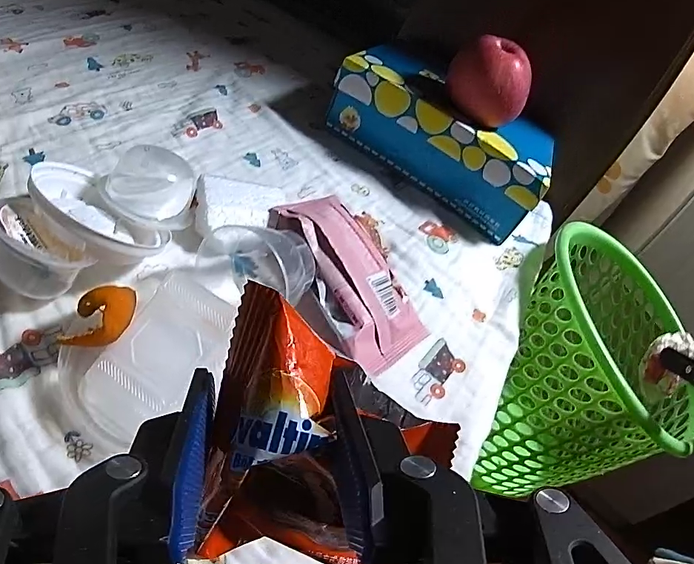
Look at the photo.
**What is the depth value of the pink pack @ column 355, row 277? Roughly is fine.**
288 millimeters.

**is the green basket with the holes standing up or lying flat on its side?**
it's standing up, tilted a bit in the view.

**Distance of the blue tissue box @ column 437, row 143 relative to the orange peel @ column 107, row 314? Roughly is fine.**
317 millimeters.

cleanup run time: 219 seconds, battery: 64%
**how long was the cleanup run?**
219 seconds

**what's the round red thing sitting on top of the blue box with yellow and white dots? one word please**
apple

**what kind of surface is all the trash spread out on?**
white cloth with little cartoon vehicle prints

